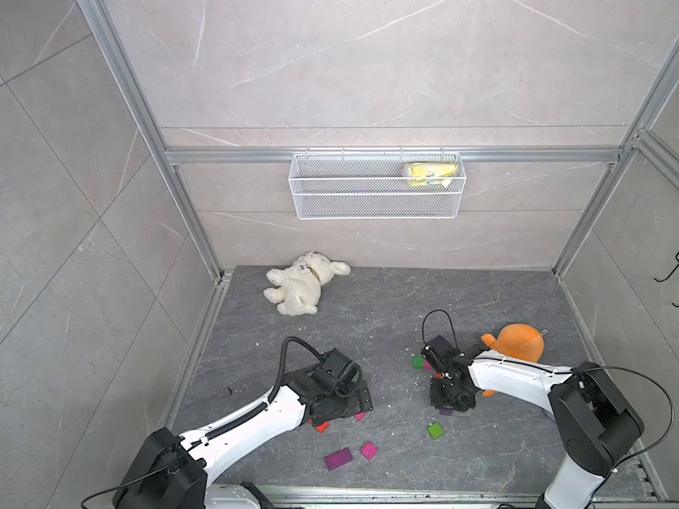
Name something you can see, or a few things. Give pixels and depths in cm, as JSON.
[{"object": "green cube block", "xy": [436, 430], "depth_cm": 87.7}, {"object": "purple rectangular block", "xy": [336, 460], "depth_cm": 83.7}, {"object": "yellow sponge in basket", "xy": [418, 174], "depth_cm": 87.0}, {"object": "white wire mesh basket", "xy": [401, 185], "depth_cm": 91.5}, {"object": "white plush dog", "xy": [297, 294], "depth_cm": 104.4}, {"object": "pink cube block", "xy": [370, 451], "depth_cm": 84.8}]
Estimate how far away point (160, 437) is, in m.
0.443
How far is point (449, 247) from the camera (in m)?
1.200
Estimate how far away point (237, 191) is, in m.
1.036
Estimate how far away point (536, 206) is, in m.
1.079
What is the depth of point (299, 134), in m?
0.908
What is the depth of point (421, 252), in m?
1.213
